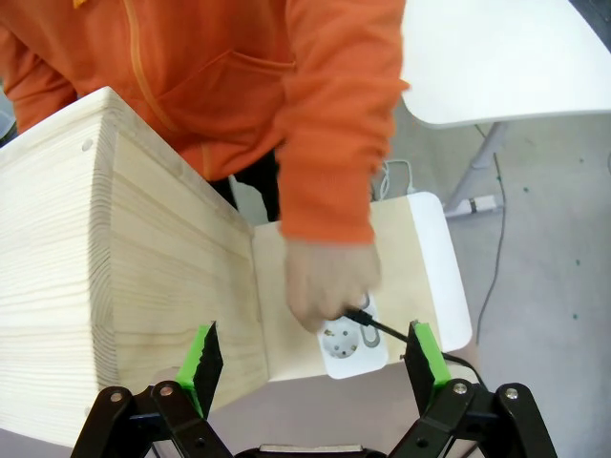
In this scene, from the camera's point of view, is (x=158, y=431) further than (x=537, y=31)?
No

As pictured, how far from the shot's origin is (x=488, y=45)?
1.770 ft

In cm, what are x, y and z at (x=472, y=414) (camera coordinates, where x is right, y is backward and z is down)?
(4.8, -8.2, 5.1)

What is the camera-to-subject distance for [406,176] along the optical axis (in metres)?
1.430

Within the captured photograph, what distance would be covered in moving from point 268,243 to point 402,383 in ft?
0.830

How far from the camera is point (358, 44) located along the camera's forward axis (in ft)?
0.795

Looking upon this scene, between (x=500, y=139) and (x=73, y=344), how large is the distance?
927 mm

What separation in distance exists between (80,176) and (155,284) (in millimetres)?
80

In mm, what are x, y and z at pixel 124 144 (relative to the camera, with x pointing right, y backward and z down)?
(-110, -185, -57)

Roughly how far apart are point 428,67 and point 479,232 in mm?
956

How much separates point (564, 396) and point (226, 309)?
1501 mm

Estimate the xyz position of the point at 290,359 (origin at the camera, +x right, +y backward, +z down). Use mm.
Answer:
(-18, -395, 145)

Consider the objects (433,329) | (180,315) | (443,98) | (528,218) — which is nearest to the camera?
(180,315)

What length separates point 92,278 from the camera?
0.464 feet

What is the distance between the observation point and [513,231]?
1278mm

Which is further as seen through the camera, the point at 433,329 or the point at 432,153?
the point at 432,153

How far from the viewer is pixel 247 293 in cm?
38.0

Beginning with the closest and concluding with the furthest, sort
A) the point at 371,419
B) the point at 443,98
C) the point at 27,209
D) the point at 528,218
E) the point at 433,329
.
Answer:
1. the point at 27,209
2. the point at 433,329
3. the point at 371,419
4. the point at 443,98
5. the point at 528,218

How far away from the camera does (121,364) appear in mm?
147

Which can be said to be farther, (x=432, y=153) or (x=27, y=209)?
(x=432, y=153)

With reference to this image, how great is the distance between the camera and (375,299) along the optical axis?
39.8 centimetres

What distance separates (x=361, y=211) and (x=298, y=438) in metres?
0.331

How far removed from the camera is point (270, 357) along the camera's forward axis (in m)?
0.399
